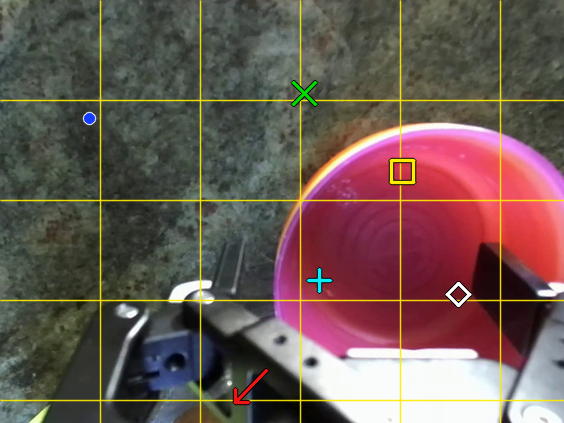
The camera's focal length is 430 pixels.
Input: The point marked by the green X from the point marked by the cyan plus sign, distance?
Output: Roughly 0.090 m.
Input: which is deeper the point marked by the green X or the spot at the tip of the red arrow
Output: The point marked by the green X.
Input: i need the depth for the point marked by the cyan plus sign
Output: Roughly 0.207 m.
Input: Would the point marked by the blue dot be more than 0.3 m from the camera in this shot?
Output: No.
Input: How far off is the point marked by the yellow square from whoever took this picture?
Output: Roughly 0.199 m.
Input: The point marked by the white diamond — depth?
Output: Roughly 0.212 m.
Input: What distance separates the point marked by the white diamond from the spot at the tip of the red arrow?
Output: Roughly 0.150 m.
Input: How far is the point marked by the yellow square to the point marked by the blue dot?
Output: Roughly 0.150 m.
